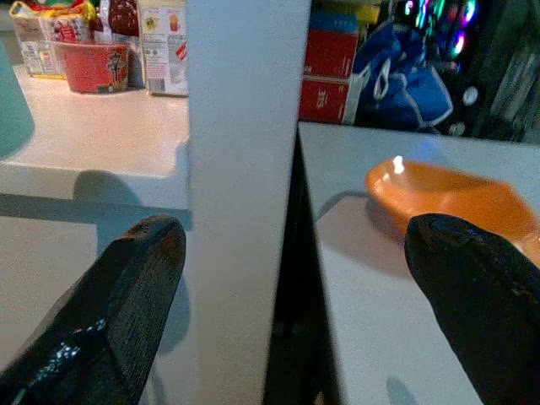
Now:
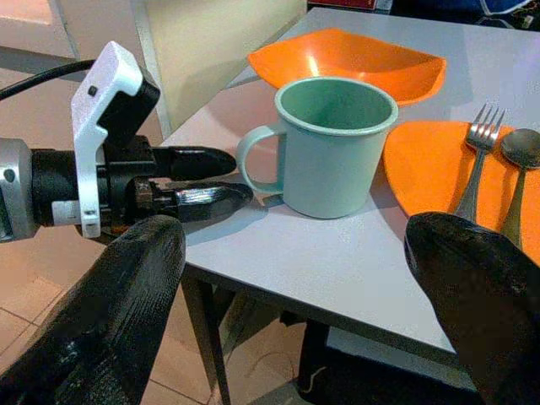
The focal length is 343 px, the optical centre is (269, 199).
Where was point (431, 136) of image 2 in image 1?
[527, 246]
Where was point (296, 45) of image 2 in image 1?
[378, 176]
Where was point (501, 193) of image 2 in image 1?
out of view
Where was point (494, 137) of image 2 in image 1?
out of view
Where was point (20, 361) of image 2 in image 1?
on the gripper
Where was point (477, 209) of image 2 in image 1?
out of view
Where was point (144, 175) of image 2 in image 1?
hidden
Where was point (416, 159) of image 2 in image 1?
out of view
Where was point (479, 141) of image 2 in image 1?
out of view
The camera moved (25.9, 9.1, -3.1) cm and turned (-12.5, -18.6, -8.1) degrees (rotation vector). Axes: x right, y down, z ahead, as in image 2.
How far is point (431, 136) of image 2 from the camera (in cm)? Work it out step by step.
Same point in image 1: (527, 246)
Lens distortion: small
With the camera's turn undone = (527, 246) rotated by (12.5, 18.6, 8.1) degrees = (749, 233)
Disparity in x = 749 - 431 = 318 px
Pixels from centre = 749 - 269 = 480 px
Depth = (focal length · move right - pixels from centre · move ahead) / disparity = (343 · 25.9 - 480 · (-3.1)) / 318 = (8883.7 - (-1488)) / 318 = 10371.7 / 318 = 32.6 cm
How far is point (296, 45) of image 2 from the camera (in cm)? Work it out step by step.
Same point in image 1: (378, 176)
Lens distortion: small
With the camera's turn undone = (378, 176) rotated by (12.5, 18.6, 8.1) degrees = (537, 115)
Disparity in x = 537 - 296 = 241 px
Pixels from centre = 537 - 269 = 268 px
Depth = (focal length · move right - pixels from centre · move ahead) / disparity = (343 · 25.9 - 268 · (-3.1)) / 241 = (8883.7 - (-830.8)) / 241 = 9714.5 / 241 = 40.3 cm
